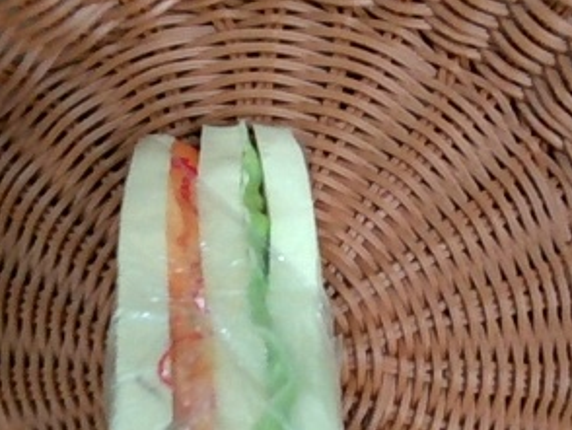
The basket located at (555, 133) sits 23.1 centimetres from the camera.
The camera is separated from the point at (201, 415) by 15.0 centimetres.
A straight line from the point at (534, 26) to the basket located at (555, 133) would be 3.4 centimetres long.
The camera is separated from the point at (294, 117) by 23.6 centimetres.
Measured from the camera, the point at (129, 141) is 23.6 centimetres away.
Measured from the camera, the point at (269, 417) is 15.2 centimetres away.
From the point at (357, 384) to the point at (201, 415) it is 9.1 centimetres.
